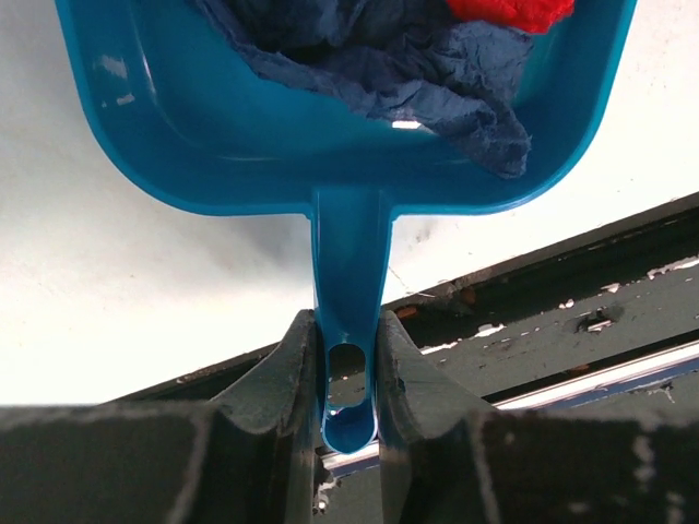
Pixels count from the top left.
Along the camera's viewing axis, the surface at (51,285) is 154mm out.
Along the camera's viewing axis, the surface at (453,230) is 155mm out.
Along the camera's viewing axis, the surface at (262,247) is 153mm out.
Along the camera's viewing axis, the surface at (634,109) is 136mm out.
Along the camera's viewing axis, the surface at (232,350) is 178mm out.
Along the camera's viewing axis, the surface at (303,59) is 114mm out.
